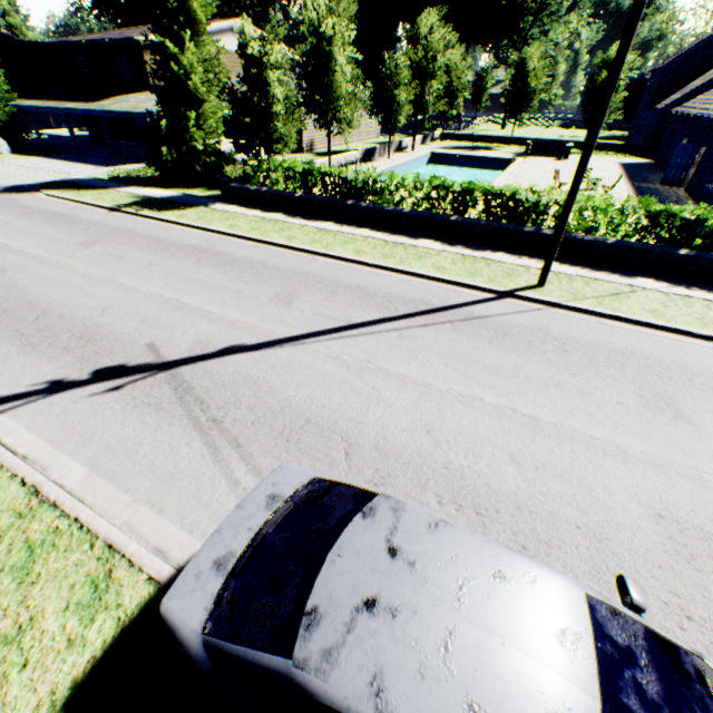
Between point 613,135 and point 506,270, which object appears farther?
point 613,135

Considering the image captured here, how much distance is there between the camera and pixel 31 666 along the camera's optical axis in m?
3.18

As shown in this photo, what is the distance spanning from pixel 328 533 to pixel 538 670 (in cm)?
151

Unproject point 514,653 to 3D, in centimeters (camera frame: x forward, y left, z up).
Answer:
(208, -92, -173)

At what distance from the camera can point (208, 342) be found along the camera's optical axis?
24.4 ft

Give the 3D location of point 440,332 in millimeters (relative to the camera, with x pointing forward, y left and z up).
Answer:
(7918, -1868, 532)

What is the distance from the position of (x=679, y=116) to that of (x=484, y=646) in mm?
35850

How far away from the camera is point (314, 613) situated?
2.26m

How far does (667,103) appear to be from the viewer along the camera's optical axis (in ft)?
106

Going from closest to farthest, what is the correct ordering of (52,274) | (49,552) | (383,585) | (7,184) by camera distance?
(383,585) → (49,552) → (52,274) → (7,184)

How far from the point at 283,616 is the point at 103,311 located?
28.4ft

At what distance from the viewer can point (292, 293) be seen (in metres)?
9.31

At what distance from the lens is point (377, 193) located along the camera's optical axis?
13.8 meters

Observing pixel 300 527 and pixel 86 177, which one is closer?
pixel 300 527

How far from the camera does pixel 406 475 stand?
16.3ft

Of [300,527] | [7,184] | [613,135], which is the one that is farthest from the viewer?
[613,135]

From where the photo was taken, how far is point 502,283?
9.79 meters

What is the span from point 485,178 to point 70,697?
1430 inches

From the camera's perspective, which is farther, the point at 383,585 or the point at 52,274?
the point at 52,274

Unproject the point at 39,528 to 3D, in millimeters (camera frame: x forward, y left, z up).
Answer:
(4168, 3706, -2012)

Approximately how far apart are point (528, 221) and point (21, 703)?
47.4 feet

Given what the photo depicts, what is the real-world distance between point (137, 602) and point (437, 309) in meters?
7.61

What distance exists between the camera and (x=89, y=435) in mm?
5441
